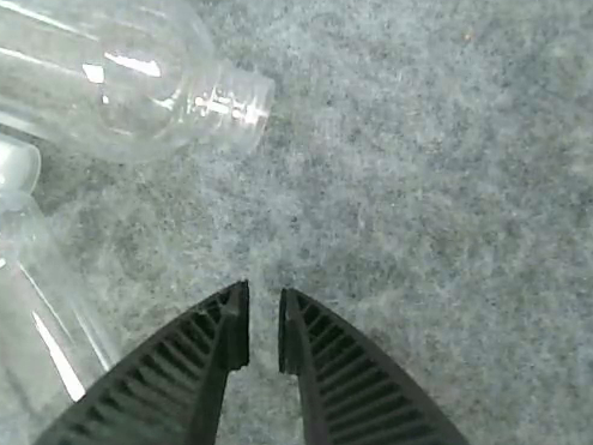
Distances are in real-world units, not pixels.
Report the point-to-point distance between the point at (x=377, y=392) and the point at (x=482, y=188). Tell me briefly.
About 7.6cm.
Which of the point at (x=283, y=37) and the point at (x=377, y=392) is at the front, depth-wise? Tell me briefly.
Should be the point at (x=377, y=392).
Camera distance of the point at (x=585, y=276)? Tell me briefly.
Maybe 14.8cm.
How far into the scene is the point at (x=430, y=260), counting from the camera? Tell me briefly.
14.8cm, roughly.
Which one is more distant from the lens: the point at (x=371, y=376) or the point at (x=7, y=294)? Answer in a sentence.
The point at (x=7, y=294) is the more distant one.
Depth reading at the point at (x=482, y=188)? Answer in a sentence.
That's 15.0cm.
Measure how far the point at (x=371, y=376) and the point at (x=283, y=37) are from each other. Answer in a sentence.
It comes to 9.7cm.
